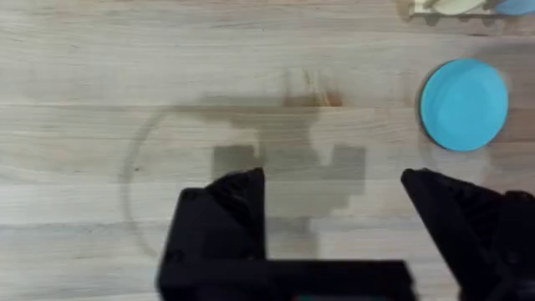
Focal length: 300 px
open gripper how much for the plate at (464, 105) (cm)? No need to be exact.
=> approximately 12 cm
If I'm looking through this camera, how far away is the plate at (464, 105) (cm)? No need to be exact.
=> approximately 39 cm
